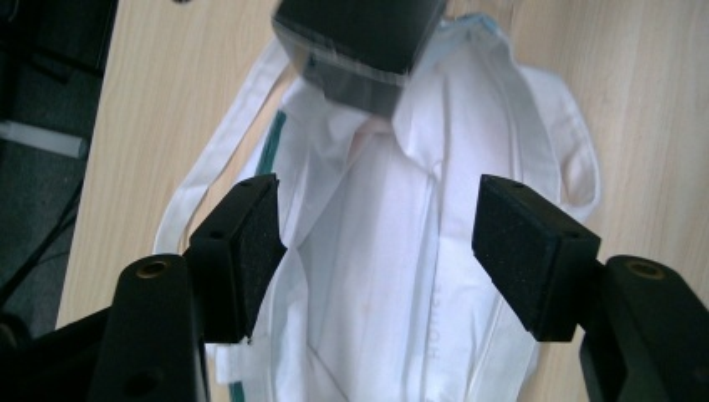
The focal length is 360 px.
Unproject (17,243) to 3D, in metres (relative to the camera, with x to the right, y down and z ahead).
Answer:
(-1.223, 0.155, 1.309)

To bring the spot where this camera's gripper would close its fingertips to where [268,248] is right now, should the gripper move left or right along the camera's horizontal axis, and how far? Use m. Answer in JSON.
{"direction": "left", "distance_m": 0.033}

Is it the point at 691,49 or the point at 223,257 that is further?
the point at 691,49

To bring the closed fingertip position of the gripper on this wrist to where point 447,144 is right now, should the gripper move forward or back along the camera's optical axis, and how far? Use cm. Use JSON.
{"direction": "forward", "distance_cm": 14.6}

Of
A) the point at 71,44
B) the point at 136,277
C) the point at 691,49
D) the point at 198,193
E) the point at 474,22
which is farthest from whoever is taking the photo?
the point at 71,44

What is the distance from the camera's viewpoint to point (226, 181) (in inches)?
13.47

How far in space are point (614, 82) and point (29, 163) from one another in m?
1.726

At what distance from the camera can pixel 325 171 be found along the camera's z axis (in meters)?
0.268

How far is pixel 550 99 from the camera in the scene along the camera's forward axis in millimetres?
249

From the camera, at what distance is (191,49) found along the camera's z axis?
0.364 metres

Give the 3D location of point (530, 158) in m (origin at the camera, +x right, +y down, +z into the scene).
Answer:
(0.112, -0.027, 0.230)

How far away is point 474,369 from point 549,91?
0.653ft

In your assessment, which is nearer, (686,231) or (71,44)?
(686,231)

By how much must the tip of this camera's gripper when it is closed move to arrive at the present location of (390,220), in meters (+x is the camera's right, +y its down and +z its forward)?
(0.019, 0.014, 0.184)

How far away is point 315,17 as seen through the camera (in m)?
0.115

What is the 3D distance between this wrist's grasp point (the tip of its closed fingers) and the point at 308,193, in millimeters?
145

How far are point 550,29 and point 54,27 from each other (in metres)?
1.667

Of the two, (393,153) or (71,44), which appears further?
(71,44)

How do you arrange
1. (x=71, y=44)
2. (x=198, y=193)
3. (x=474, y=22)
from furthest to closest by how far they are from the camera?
(x=71, y=44) > (x=198, y=193) > (x=474, y=22)

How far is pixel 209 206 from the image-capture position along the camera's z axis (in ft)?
1.134

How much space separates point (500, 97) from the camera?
0.236 metres

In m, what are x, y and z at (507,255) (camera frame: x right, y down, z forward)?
(0.039, 0.014, 0.092)

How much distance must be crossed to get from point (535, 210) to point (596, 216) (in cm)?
21.8

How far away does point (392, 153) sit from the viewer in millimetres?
297

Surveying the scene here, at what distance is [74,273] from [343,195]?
318mm

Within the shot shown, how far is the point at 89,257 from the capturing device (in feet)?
1.267

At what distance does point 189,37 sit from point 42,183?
4.363ft
